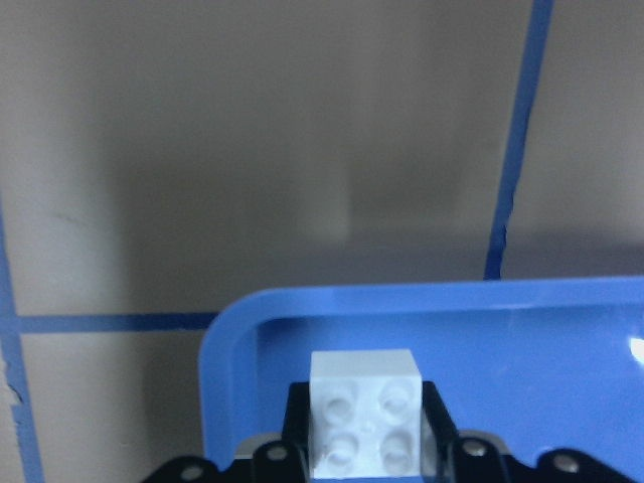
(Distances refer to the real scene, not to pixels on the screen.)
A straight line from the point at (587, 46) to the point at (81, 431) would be 316 millimeters long.
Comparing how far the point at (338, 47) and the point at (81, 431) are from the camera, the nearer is the point at (338, 47).
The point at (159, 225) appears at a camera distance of 218 millimeters.
